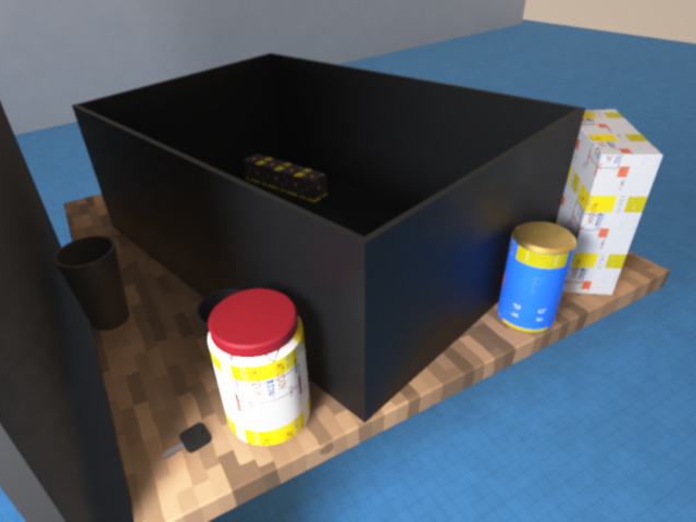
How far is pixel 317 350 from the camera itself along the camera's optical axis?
513mm

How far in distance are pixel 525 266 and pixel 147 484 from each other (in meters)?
0.453

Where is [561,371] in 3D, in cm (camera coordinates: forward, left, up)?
(141.7, -58.8, -30.6)

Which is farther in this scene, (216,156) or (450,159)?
(216,156)

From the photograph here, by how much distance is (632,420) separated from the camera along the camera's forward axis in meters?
1.284

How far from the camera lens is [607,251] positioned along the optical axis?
637mm

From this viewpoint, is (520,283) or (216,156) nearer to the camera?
(520,283)

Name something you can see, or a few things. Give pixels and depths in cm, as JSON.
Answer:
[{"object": "key", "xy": [191, 439], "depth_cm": 48.7}, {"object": "box", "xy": [605, 198], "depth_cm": 59.7}, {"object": "can", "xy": [535, 275], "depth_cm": 56.5}, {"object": "cup", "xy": [95, 280], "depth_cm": 57.4}]

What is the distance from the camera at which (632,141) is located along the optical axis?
0.594 m

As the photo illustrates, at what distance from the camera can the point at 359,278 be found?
408 millimetres

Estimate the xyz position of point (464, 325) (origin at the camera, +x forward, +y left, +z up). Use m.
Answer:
(0.609, -0.140, -0.078)

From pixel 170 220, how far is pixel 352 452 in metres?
0.806

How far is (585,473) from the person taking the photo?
1165 mm

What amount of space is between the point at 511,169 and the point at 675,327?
1.336m

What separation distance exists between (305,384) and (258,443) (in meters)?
0.075

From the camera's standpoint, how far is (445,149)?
2.542 feet

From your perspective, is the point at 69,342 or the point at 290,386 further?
the point at 69,342

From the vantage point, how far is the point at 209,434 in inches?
19.38
